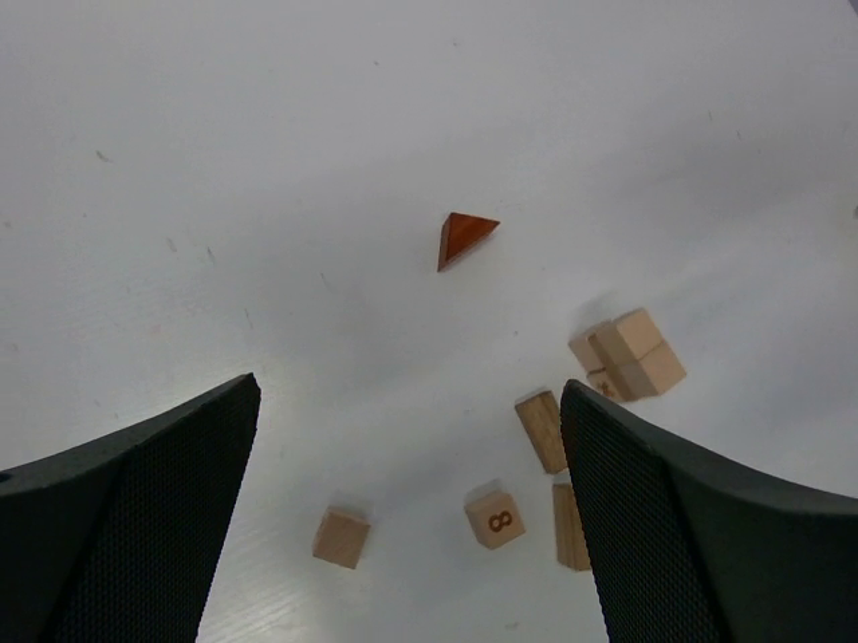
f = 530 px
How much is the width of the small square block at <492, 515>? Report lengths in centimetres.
Approx. 3.5 centimetres.
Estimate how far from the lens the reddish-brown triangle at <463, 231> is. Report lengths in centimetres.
Approx. 41.7 centimetres.
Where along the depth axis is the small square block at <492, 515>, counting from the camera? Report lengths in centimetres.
Approx. 37.3 centimetres.
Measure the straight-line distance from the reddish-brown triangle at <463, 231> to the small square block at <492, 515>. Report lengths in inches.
Approx. 8.5 inches.
